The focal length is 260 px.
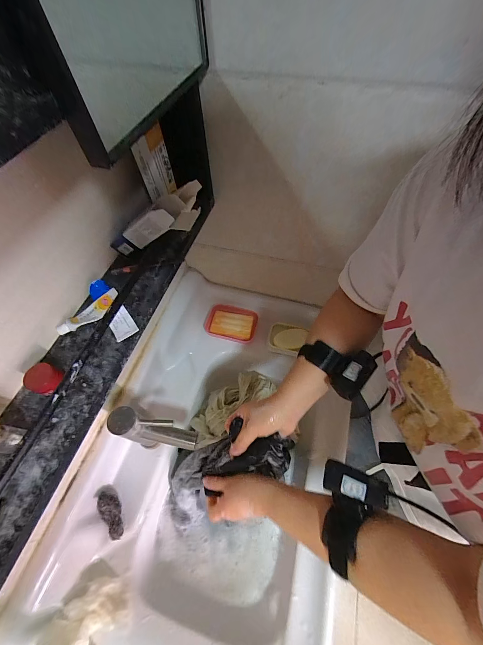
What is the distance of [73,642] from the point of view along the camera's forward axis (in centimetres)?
39.1

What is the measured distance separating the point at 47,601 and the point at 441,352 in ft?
2.162

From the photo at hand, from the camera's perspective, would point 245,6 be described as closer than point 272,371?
Yes

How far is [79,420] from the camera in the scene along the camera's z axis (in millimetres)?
288

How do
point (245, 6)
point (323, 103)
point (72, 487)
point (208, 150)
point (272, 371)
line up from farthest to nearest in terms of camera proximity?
1. point (272, 371)
2. point (72, 487)
3. point (208, 150)
4. point (323, 103)
5. point (245, 6)

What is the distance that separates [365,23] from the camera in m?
0.265

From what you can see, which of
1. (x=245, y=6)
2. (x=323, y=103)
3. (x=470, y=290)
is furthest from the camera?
(x=323, y=103)

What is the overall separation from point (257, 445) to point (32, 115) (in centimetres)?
41.4

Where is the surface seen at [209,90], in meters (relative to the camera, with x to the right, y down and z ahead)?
(-0.043, -0.309, 0.343)

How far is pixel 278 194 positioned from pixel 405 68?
0.212 meters

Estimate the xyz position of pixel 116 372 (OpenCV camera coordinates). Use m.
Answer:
(-0.155, 0.063, 0.320)

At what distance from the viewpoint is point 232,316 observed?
2.267 ft

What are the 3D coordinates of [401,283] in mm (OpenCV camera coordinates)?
(170, -41, 273)

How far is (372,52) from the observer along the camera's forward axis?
282 millimetres

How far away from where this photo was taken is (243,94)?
1.149 feet

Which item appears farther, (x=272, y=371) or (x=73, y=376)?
(x=272, y=371)

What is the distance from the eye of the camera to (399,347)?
0.294m

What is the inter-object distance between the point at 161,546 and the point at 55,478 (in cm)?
37.3

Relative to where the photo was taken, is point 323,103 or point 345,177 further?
point 345,177

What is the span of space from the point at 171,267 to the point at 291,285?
0.334 m

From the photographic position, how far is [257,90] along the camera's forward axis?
344 mm

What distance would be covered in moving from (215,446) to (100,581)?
0.916 ft

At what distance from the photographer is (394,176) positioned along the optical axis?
0.370 meters
